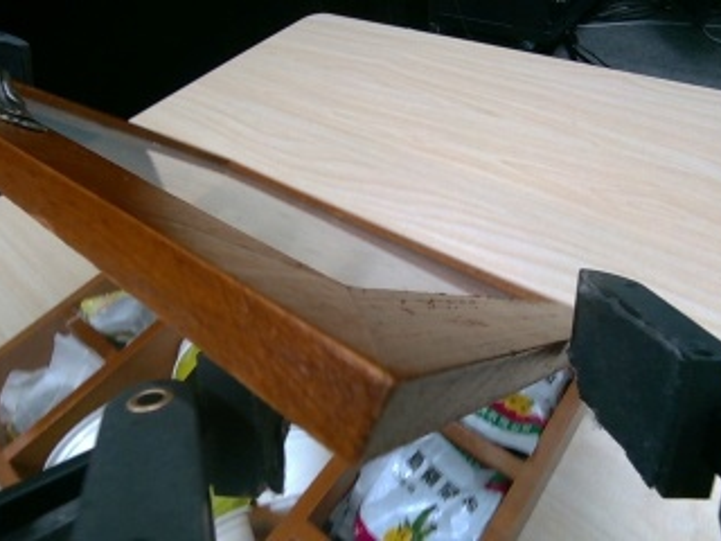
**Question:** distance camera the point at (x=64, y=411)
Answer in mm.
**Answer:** That's 237 mm.

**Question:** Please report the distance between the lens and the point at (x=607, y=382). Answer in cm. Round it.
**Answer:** The camera is 8 cm from the point at (x=607, y=382).

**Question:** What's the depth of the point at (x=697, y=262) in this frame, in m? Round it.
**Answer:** It's about 0.28 m away.

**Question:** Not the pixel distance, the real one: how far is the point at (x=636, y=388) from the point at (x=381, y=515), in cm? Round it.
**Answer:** roughly 14 cm

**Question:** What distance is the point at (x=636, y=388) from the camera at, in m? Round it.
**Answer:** 0.07 m.

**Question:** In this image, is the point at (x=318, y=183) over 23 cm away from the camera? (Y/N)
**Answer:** Y

